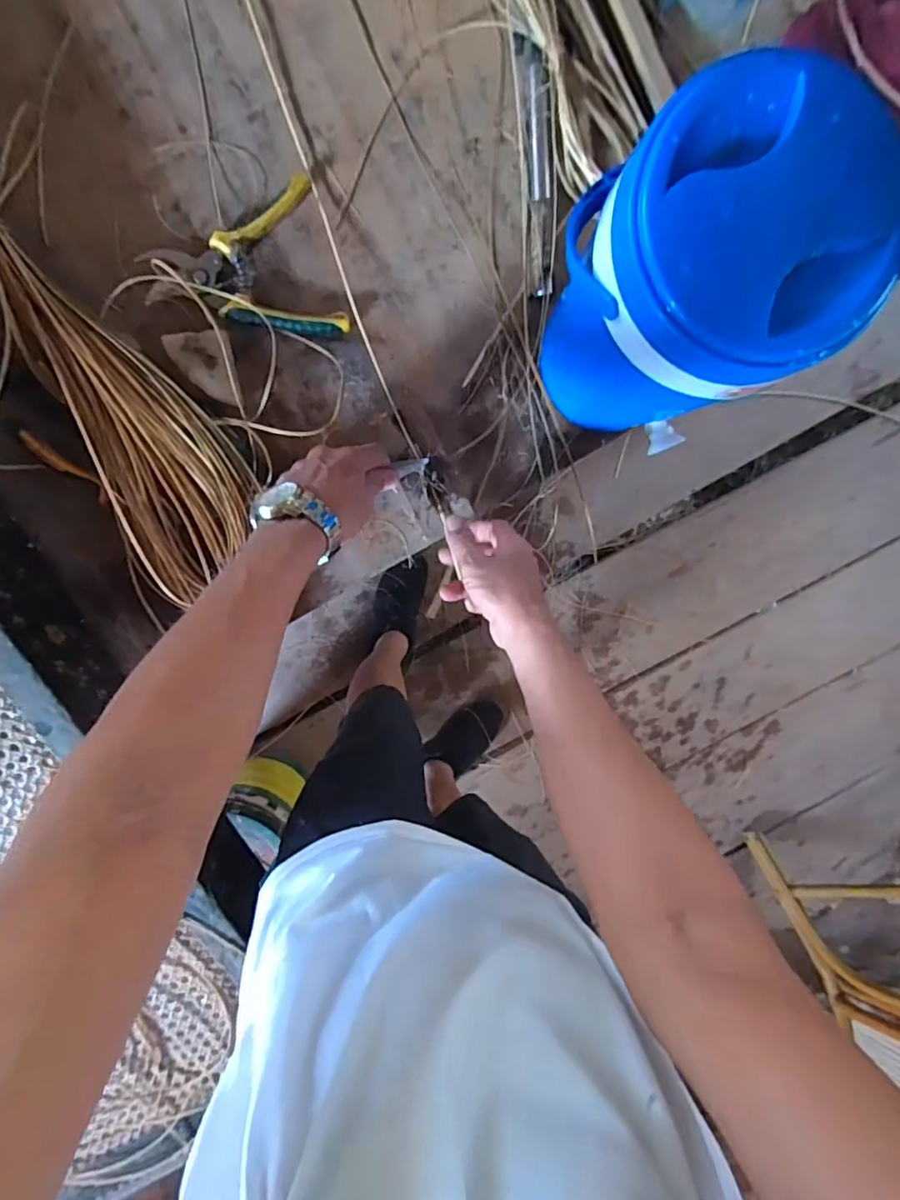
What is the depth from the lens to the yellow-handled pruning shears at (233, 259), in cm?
50.9
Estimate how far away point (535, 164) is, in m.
0.510
